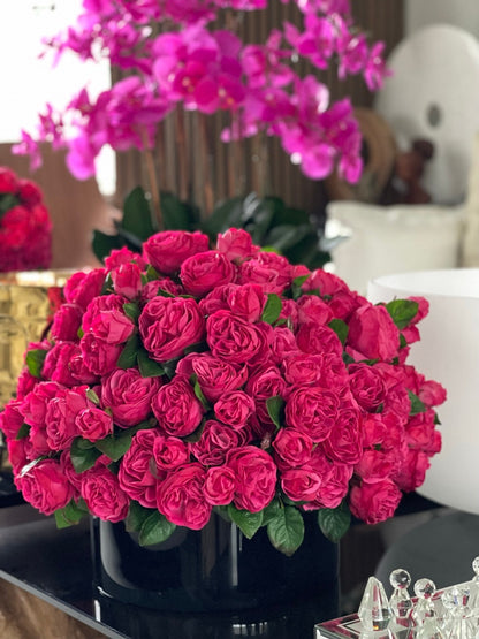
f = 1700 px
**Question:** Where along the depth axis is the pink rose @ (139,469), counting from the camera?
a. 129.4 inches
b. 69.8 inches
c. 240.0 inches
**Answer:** b

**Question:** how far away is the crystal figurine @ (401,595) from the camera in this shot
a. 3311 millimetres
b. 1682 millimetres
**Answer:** b

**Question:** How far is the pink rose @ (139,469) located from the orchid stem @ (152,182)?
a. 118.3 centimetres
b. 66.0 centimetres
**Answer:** a

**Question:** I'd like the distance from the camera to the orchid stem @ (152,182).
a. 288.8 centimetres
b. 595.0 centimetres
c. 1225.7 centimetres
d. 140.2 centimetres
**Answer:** a

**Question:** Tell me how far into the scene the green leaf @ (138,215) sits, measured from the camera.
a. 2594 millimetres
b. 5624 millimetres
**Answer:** a

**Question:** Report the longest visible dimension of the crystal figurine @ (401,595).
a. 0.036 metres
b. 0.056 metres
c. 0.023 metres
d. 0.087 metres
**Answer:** b

